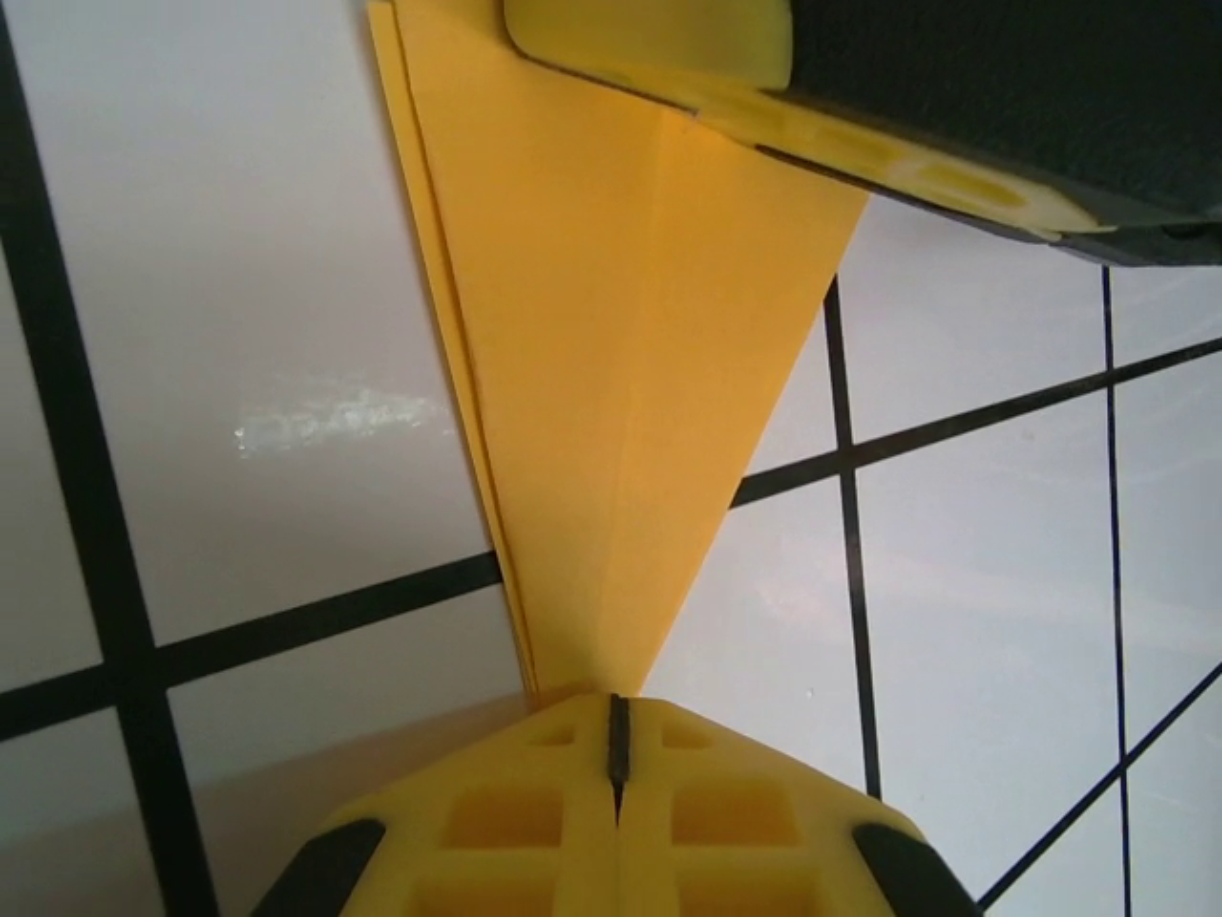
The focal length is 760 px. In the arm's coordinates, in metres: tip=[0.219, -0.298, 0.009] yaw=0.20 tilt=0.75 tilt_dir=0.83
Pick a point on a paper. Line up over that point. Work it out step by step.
Paper: pixel (631, 268)
Where the gripper would land: (599, 727)
Offset right in the image ≈ 0.004 m
Offset up in the image ≈ 0.058 m
Image right, in the arm's axes = (cos(yaw), sin(yaw)) = (cos(0.20), sin(0.20)) = (0.980, 0.199)
Image up, in the arm's axes = (-sin(yaw), cos(yaw)) = (-0.199, 0.980)
Move = offset right · image right + offset up · image up = 0.004 · (0.980, 0.199) + 0.058 · (-0.199, 0.980) = (-0.008, 0.058) m
New position = tip + move = (0.219, -0.298) + (-0.008, 0.058) = (0.211, -0.240) m
Length of the move = √((-0.008)² + 0.058²) = 0.059 m
Lined up before the move (within 0.02 m)? 0.059 ≥ 0.02, so no
